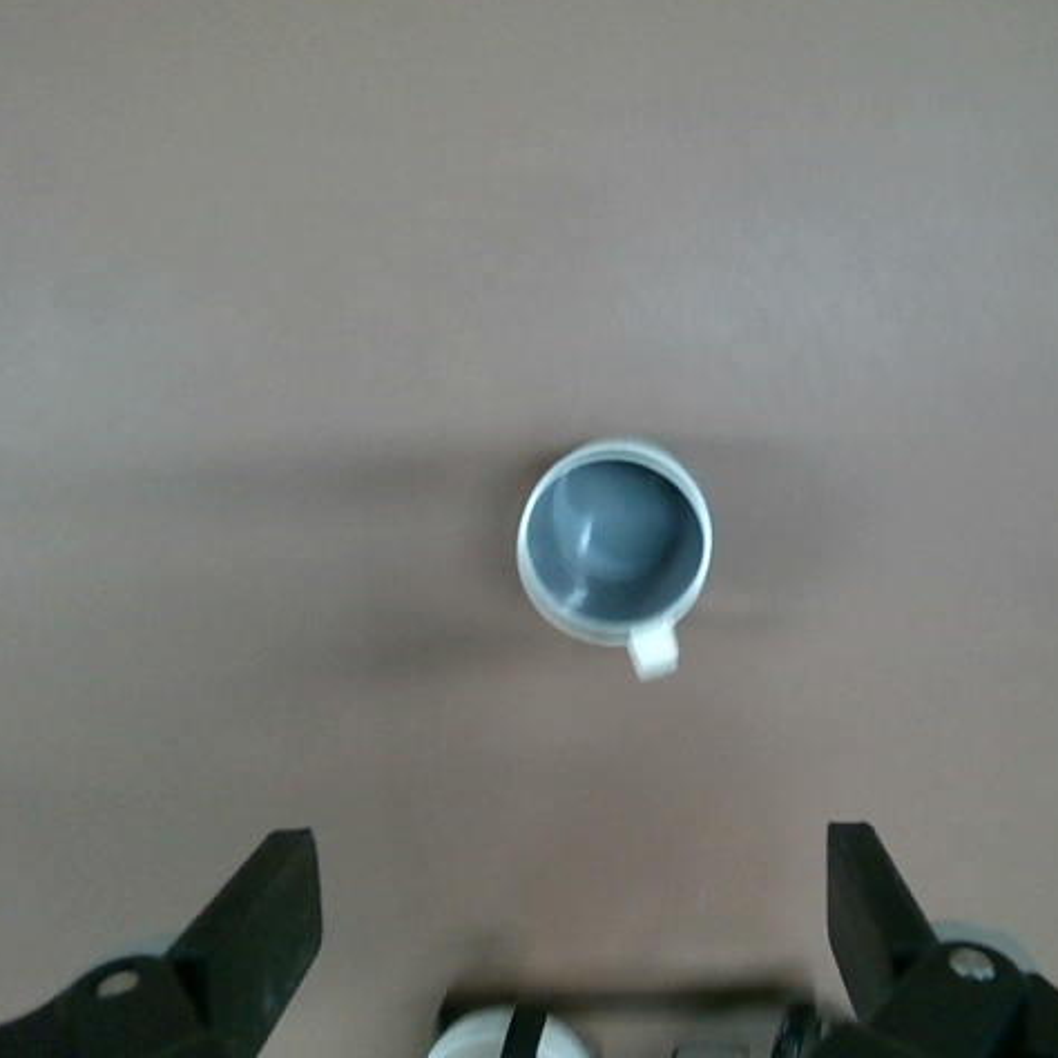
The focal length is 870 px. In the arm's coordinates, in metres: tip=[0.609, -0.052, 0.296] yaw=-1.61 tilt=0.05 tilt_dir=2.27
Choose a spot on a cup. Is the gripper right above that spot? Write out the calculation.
Cup: at (617, 532)
Going straight down, the gripper lands at: (625, 556)
Error right in the image ≈ -0.004 m
Error up in the image ≈ 0.013 m
Image right, in the arm's axes = (cos(yaw), sin(yaw)) = (cos(-1.61), sin(-1.61)) = (-0.039, -0.999)
Image up, in the arm's axes = (-sin(yaw), cos(yaw)) = (0.999, -0.039)
Move = error right × image right + error up × image up = -0.004 × (-0.039, -0.999) + 0.013 × (0.999, -0.039) = (0.013, 0.003) m
Target = tip + move = (0.609, -0.052) + (0.013, 0.003) = (0.622, -0.049) m
Length of the move = √(0.013² + 0.003²) = 0.013 m
Lined up (within 0.02 m)? 0.013 < 0.02, so yes
